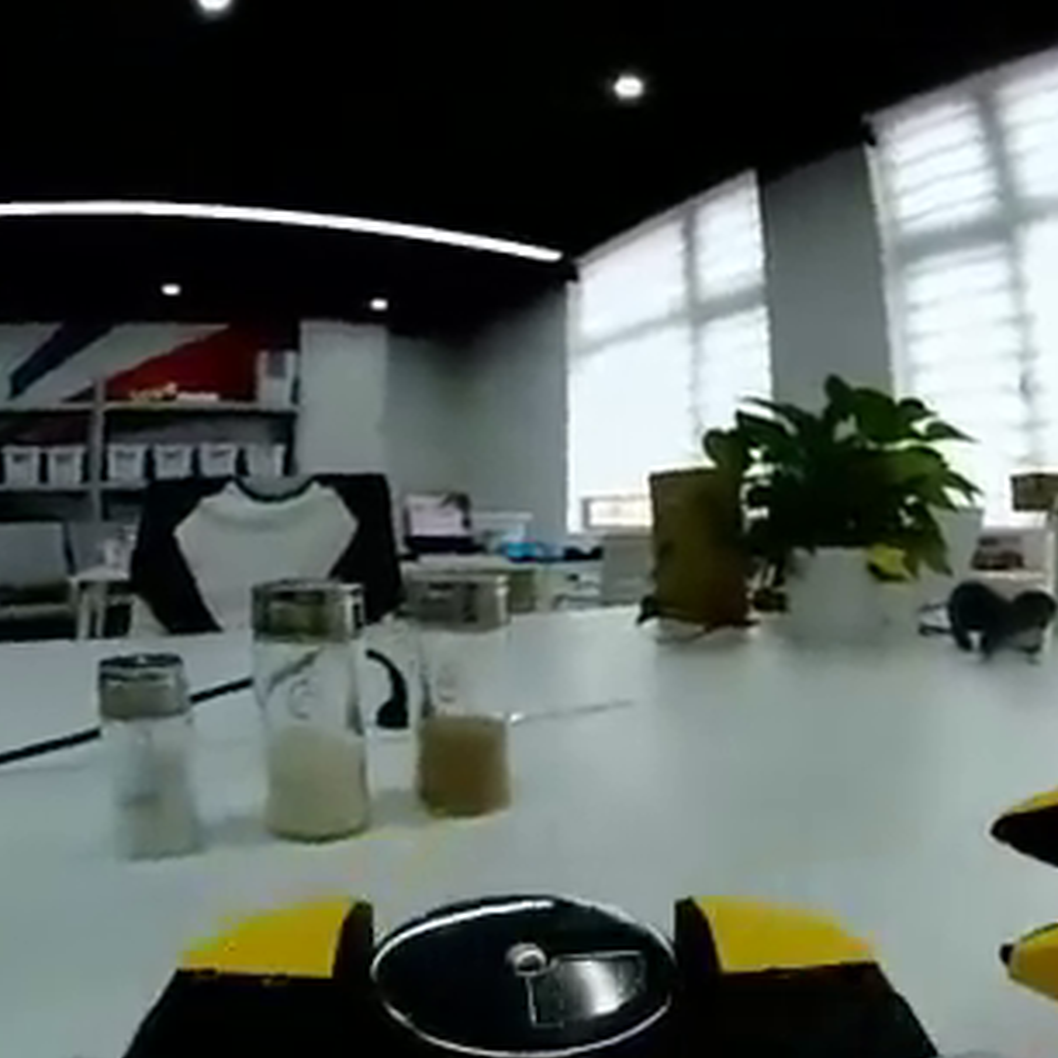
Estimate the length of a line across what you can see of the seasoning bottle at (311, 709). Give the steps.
Physical size ≈ 4.4 cm
Endpoints: (265, 712), (359, 707)
Apparent size = sqrt((359 - 265)^2 + (712 - 707)^2) = 94 px
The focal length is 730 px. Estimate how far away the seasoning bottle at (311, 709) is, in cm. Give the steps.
Distance from the camera = focal length * physical size / apparent size = 730 * 4.4 / 94 = 34.2 cm
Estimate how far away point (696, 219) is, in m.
3.420
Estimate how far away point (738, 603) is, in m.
1.102
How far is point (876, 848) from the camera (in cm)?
30.4
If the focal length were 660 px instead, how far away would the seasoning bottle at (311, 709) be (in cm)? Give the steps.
Distance from the camera = focal length * physical size / apparent size = 660 * 4.4 / 94 = 30.9 cm
